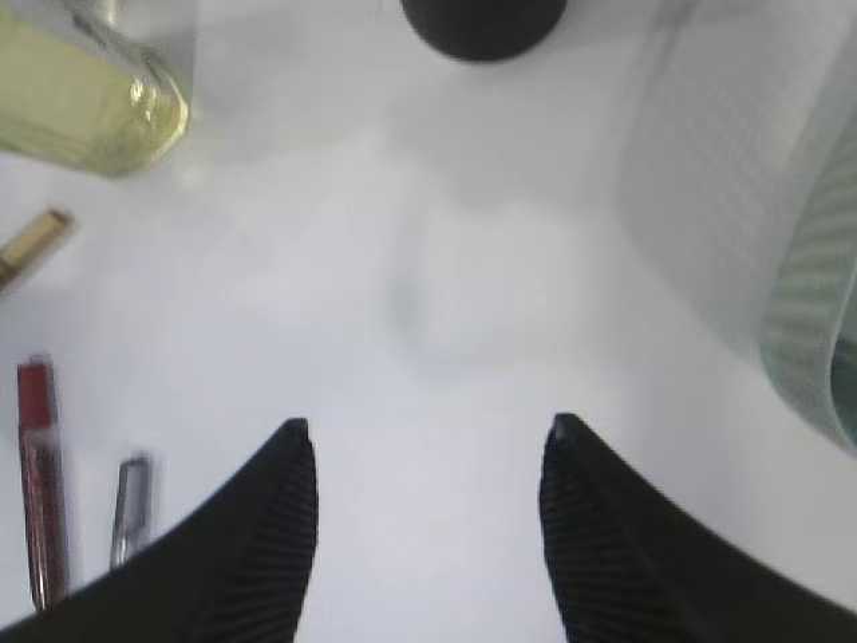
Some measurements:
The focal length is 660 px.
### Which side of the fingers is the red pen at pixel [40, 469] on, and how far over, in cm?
18.1 cm left

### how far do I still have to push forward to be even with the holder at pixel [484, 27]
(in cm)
18.7 cm

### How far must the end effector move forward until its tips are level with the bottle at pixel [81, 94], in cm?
15.7 cm

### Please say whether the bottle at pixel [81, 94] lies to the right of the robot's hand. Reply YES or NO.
NO

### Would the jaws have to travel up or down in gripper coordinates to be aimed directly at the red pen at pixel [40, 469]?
down

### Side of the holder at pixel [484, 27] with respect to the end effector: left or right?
right

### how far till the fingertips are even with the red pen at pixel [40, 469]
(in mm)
159 mm

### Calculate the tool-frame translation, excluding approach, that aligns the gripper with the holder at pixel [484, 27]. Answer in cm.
2.8 cm right, 6.2 cm up

